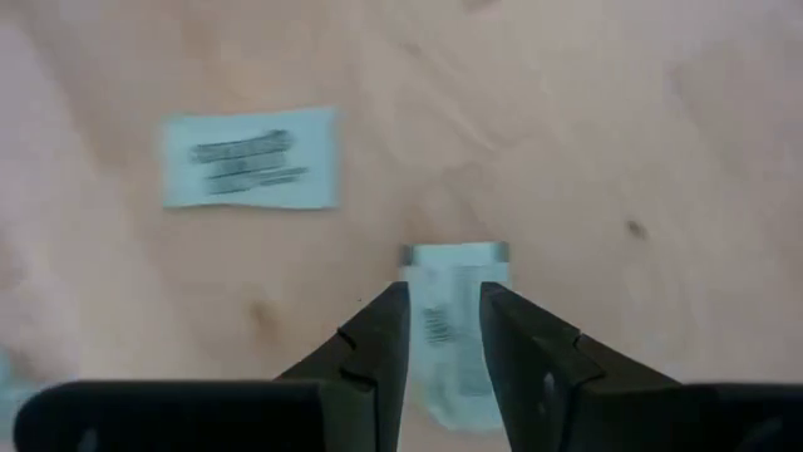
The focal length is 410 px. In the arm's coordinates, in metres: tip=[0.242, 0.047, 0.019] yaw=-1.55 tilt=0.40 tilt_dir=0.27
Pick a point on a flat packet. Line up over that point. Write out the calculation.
Flat packet: pixel (454, 271)
Going straight down, the gripper lands at: (443, 286)
Error right in the picture ~ 0.004 m
Error up in the picture ~ 0.005 m
Picture right, in the arm's axes = (cos(yaw), sin(yaw)) = (cos(-1.55), sin(-1.55)) = (0.021, -1.000)
Picture up, in the arm's axes = (-sin(yaw), cos(yaw)) = (1.000, 0.021)
Move = error right * picture right + error up * picture up = 0.004 * (0.021, -1.000) + 0.005 * (1.000, 0.021) = (0.005, -0.004) m
Goal = tip + move = (0.242, 0.047) + (0.005, -0.004) = (0.247, 0.043) m
Distance to move = sqrt(0.005**2 + (-0.004)**2) = 0.006 m
Lined up before moving (within 0.02 m)? 0.006 < 0.02, so yes
